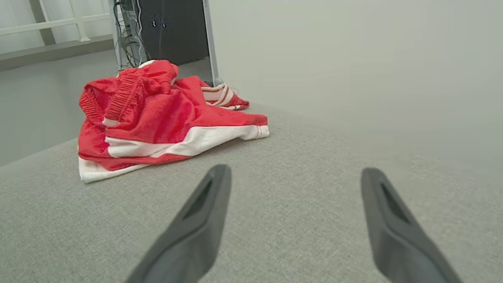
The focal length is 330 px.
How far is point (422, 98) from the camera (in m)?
0.669
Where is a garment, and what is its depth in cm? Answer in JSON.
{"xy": [154, 123], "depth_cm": 37.1}
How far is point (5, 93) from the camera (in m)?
1.948
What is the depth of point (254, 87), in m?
1.014
